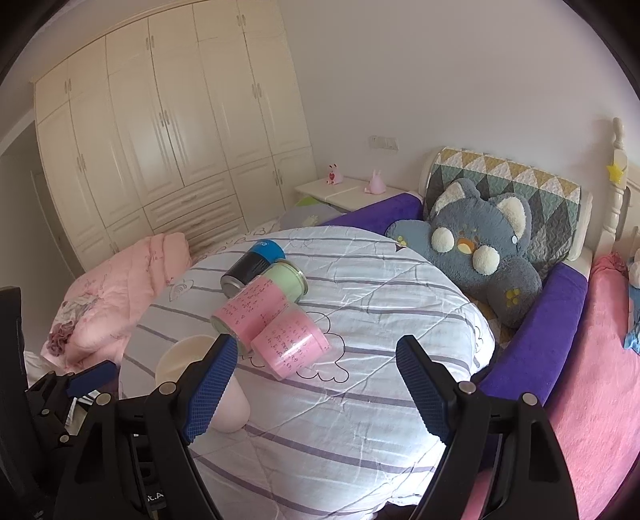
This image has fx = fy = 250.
(1) Verify: the grey plush toy at pixel (x=480, y=248) has smaller depth from the camera than the cup at pixel (x=181, y=356).
Solution: No.
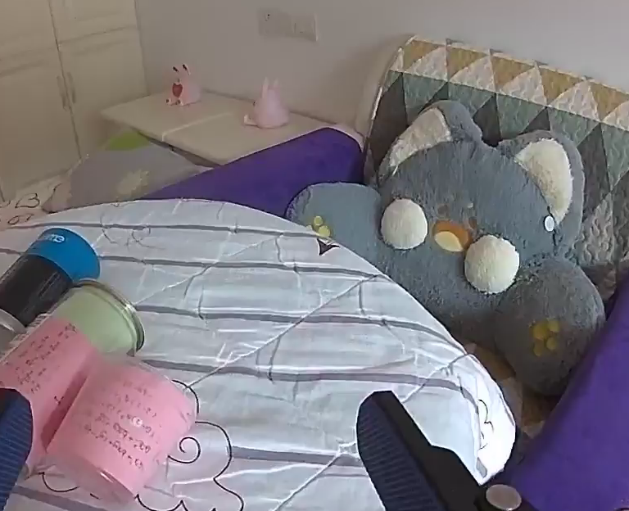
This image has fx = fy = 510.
(2) Verify: the grey plush cat at pixel (x=479, y=237) has smaller depth from the camera than the surface at (x=566, y=301).
Solution: No.
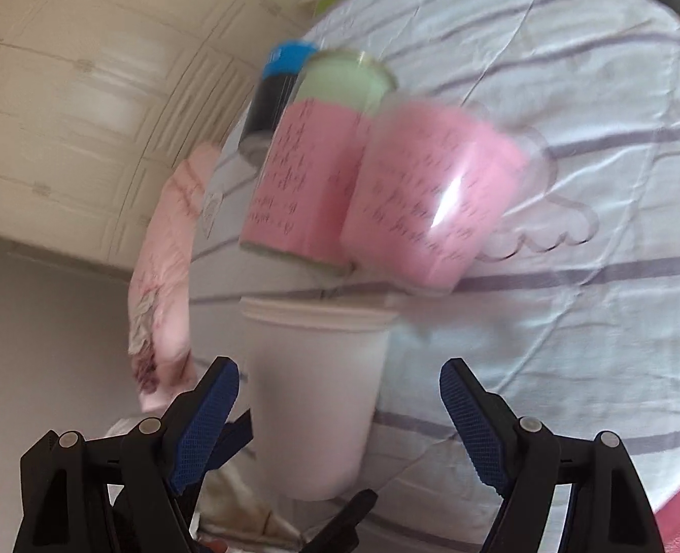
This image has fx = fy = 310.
(3) Verify: the cup at pixel (x=313, y=399) has smaller depth from the camera than the surface at (x=108, y=341).
Solution: Yes.
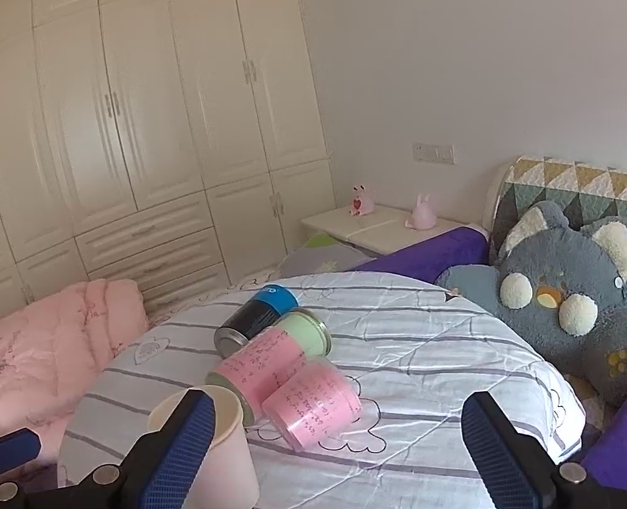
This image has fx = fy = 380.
(4) Verify: the cream wardrobe at pixel (x=107, y=119) has smaller depth from the camera than the grey plush cat at pixel (x=574, y=313).
Solution: No.
